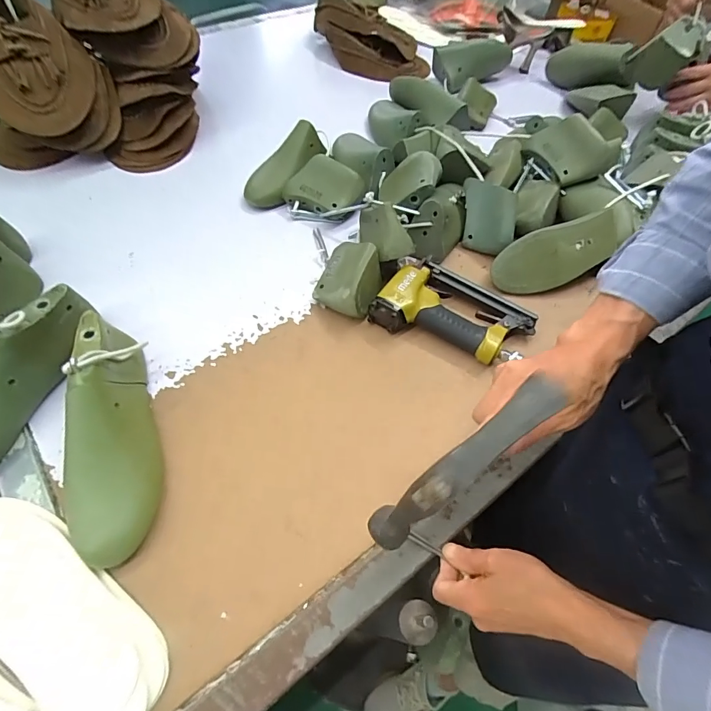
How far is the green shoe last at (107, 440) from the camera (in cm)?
41.9
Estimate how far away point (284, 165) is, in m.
0.66
